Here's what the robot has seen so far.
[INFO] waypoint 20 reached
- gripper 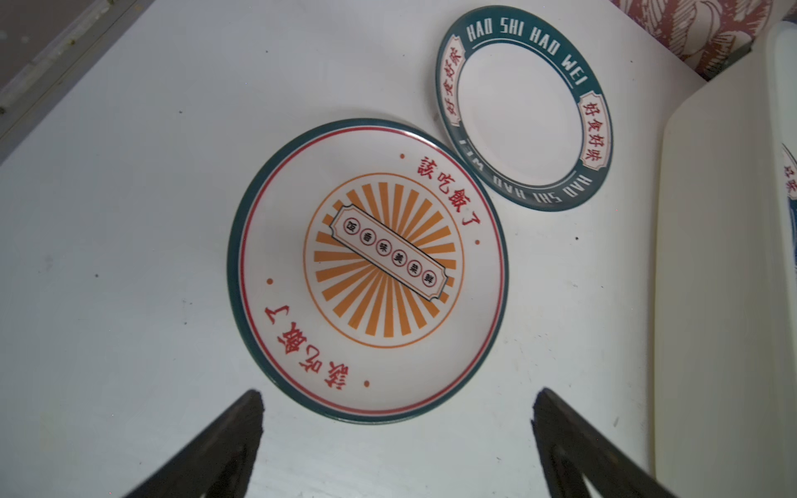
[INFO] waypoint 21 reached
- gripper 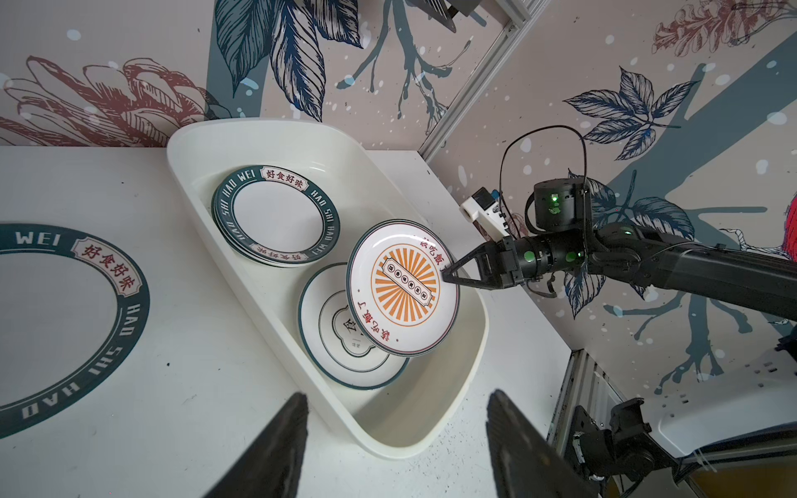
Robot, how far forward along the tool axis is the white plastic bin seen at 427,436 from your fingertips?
0.12 metres
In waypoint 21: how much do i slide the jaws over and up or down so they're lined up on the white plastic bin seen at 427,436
0.03 metres to the right, 0.21 metres down
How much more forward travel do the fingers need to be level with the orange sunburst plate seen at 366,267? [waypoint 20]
0.10 metres
